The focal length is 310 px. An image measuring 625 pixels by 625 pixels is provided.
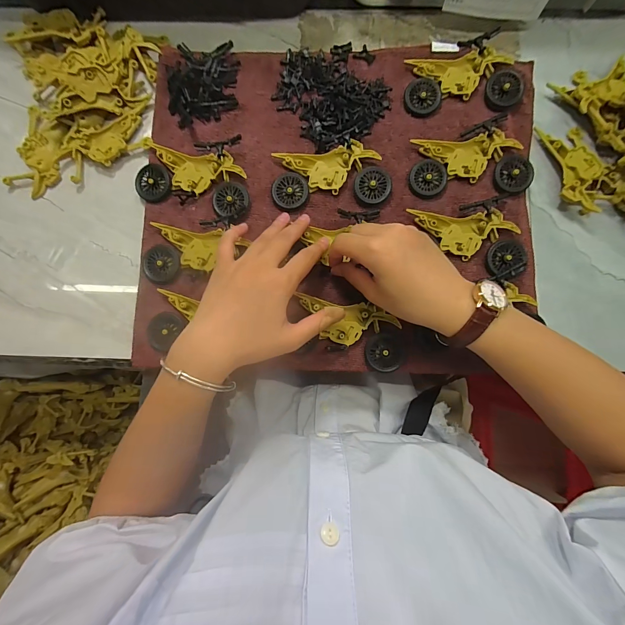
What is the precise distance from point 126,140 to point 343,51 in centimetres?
25.1

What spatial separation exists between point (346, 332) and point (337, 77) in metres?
0.267

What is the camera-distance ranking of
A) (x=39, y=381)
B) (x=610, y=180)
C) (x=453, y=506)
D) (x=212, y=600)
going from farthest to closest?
1. (x=39, y=381)
2. (x=610, y=180)
3. (x=453, y=506)
4. (x=212, y=600)

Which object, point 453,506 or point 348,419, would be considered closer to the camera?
point 453,506

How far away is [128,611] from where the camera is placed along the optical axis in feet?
0.515

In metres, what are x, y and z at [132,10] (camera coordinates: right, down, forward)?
(-0.204, -0.341, 0.351)

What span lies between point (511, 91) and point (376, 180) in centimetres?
17.0

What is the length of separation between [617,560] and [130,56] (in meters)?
0.562

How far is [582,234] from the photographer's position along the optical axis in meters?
0.316

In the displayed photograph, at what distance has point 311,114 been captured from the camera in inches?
12.79

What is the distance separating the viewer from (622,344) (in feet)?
1.012

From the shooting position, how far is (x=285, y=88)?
1.080 ft

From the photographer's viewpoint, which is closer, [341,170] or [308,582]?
[308,582]

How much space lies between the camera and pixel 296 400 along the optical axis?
373mm

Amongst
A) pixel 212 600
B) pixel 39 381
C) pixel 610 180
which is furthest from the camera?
pixel 39 381

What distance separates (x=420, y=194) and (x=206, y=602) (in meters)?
0.348

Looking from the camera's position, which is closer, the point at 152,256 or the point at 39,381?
the point at 152,256

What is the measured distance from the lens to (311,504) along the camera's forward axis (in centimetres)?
19.3

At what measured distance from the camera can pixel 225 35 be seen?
0.343 m

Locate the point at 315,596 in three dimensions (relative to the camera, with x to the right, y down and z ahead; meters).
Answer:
(0.002, 0.151, 0.165)

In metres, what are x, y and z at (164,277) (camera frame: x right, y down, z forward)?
(-0.148, -0.035, 0.312)

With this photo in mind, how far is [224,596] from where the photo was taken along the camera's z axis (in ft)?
0.499

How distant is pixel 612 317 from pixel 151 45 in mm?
552
